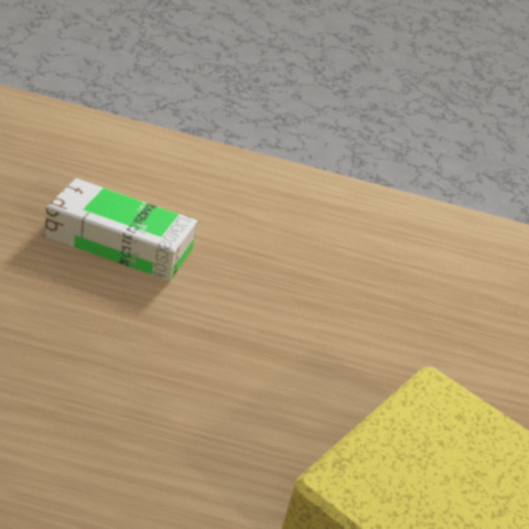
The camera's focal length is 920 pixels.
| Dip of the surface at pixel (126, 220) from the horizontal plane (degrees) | 0 |
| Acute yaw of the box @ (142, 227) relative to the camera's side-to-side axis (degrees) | 19 |
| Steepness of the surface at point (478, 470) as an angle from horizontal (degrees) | 0 |
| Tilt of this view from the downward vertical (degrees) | 53 |
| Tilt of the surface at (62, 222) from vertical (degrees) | 0 |
